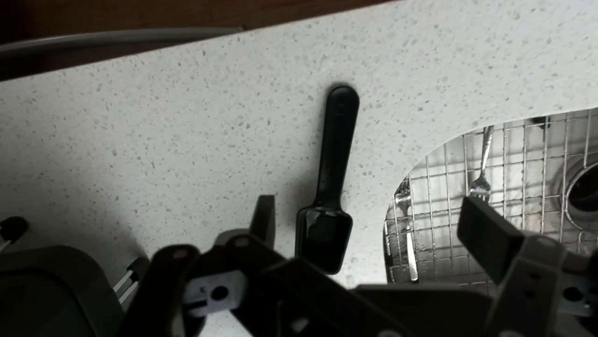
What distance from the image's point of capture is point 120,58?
262 mm

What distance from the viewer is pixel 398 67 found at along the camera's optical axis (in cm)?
25.0

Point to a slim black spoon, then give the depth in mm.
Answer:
[331, 187], 266 mm

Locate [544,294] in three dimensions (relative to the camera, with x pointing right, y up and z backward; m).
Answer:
(0.060, -0.031, -0.084)

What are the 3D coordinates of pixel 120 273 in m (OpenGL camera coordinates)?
(-0.174, -0.099, -0.330)

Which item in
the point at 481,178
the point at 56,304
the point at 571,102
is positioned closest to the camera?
the point at 56,304

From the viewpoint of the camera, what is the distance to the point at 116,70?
0.265 meters

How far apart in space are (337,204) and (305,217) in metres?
0.028

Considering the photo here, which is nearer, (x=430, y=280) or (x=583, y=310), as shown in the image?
(x=583, y=310)

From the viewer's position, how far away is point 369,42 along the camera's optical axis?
246 mm

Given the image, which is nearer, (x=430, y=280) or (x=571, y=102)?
(x=571, y=102)

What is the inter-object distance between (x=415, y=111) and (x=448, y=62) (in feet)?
0.132

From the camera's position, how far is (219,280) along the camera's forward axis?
0.112 meters

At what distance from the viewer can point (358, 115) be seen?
26.4cm

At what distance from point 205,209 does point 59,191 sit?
132mm

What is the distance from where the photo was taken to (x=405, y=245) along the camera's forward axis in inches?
21.86

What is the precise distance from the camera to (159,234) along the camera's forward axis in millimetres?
313

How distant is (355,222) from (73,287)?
214 millimetres
